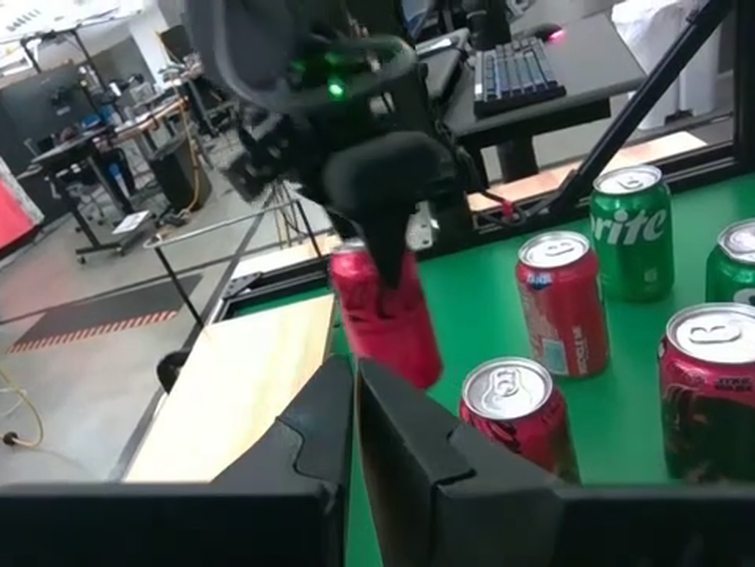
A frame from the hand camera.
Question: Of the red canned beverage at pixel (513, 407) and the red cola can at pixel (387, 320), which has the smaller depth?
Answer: The red canned beverage is nearer the lens.

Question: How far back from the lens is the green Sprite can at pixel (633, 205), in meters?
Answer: Its depth is about 0.455 meters.

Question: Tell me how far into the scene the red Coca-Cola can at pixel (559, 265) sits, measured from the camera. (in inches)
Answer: Maybe 15.9 inches.

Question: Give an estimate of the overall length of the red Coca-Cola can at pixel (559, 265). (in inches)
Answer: Roughly 5.0 inches at its longest.

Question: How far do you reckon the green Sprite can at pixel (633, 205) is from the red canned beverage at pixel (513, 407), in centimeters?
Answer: Somewhere around 27.1 centimeters.

